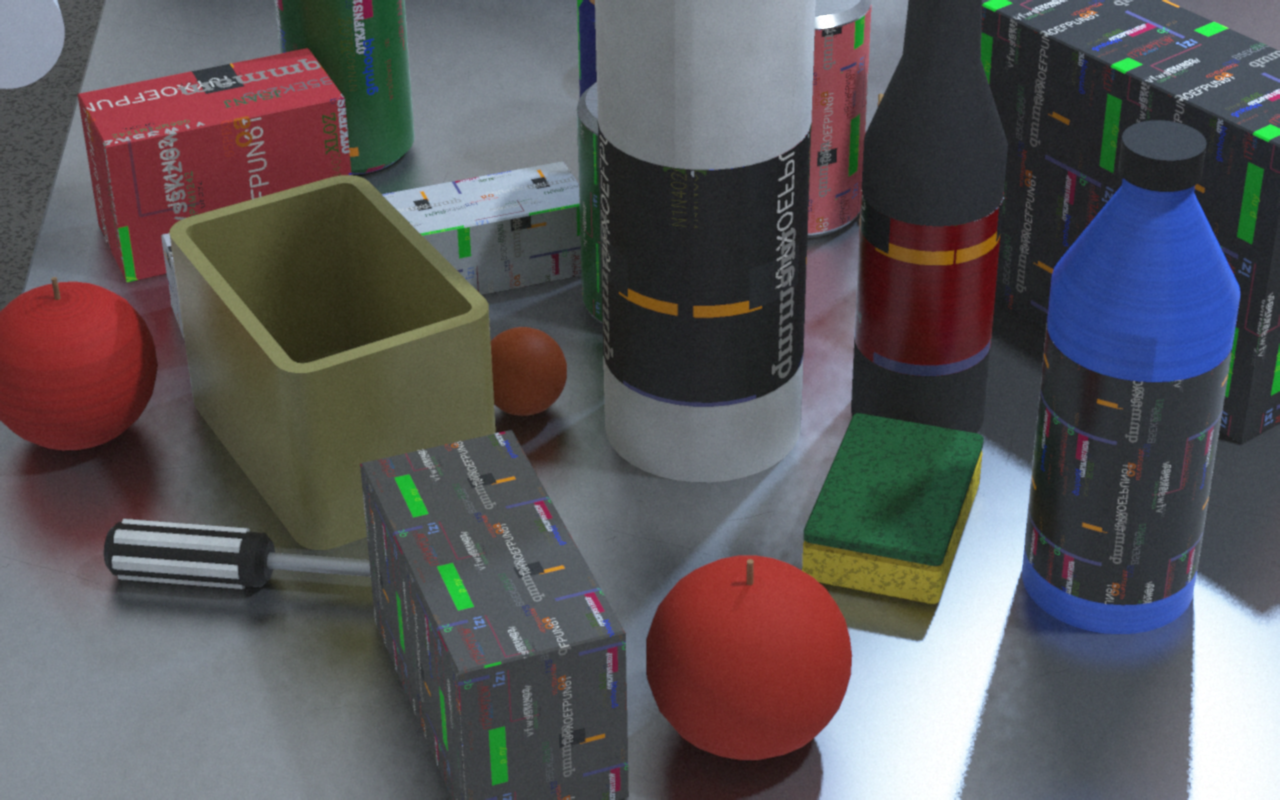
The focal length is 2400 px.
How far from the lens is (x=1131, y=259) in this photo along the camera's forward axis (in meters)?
0.874

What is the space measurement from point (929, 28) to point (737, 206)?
0.104 meters

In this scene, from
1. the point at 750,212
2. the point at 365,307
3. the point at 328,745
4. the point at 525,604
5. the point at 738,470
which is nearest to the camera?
the point at 525,604

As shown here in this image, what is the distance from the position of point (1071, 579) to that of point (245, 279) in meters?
0.392

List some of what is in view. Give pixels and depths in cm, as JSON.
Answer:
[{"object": "bin", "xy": [316, 306], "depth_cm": 110.6}]

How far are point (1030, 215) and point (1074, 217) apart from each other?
0.094 feet

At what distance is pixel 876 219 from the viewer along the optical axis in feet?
3.301

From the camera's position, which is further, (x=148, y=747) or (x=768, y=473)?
(x=768, y=473)

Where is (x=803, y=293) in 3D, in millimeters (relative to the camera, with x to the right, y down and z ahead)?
(70, -45, 1023)

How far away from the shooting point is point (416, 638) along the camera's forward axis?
34.75 inches

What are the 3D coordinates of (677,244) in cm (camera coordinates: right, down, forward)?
(1.5, -6.3, 97.4)

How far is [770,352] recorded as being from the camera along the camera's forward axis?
1014 mm

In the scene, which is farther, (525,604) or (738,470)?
(738,470)

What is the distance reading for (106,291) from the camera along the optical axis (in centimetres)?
105.4

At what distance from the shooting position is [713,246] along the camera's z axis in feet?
3.193

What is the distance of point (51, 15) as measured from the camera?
1.216 meters

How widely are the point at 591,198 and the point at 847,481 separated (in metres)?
0.199

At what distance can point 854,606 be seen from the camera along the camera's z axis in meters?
0.972
